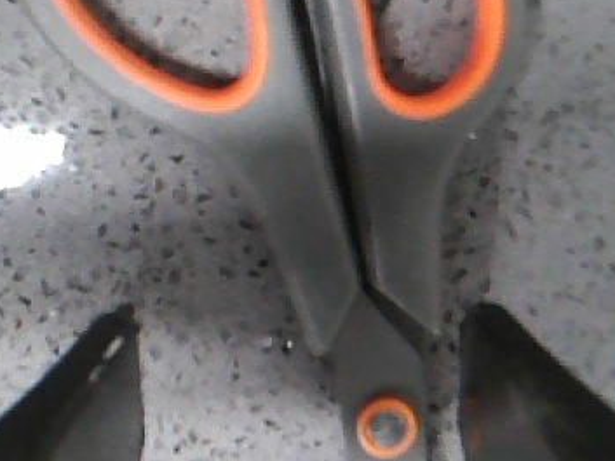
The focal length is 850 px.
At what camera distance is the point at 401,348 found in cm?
15.2

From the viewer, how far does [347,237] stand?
144 millimetres

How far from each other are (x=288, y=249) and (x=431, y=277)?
0.025 metres

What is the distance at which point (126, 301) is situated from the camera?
151 millimetres

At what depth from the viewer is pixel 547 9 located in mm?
146

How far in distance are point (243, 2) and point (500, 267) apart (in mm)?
67

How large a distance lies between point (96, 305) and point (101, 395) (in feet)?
0.189

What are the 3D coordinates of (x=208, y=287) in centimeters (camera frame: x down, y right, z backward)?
(1.0, -1.8, -15.2)

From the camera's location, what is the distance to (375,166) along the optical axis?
0.140m

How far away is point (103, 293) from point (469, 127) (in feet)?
0.226

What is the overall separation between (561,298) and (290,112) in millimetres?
64

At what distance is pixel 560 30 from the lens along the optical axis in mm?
148

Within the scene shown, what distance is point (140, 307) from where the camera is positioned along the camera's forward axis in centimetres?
15.2

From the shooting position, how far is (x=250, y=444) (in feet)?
0.530

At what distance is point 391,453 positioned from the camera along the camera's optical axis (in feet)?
0.509

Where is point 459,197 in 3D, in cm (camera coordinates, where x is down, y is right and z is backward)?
(-0.6, 2.7, -15.4)

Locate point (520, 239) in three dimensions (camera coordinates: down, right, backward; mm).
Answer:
(1, 39, -157)

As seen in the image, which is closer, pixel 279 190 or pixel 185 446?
pixel 279 190

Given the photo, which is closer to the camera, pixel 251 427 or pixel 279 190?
pixel 279 190

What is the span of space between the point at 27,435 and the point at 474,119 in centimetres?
8.6
